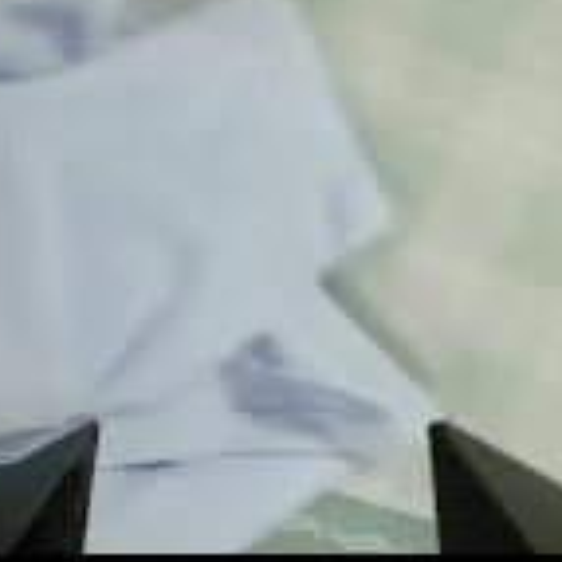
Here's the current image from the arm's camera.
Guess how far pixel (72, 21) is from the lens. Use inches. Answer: About 14.9 inches from the camera.
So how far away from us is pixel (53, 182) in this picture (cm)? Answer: Around 38.3 centimetres.
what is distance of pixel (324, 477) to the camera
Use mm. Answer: 408 millimetres or so.
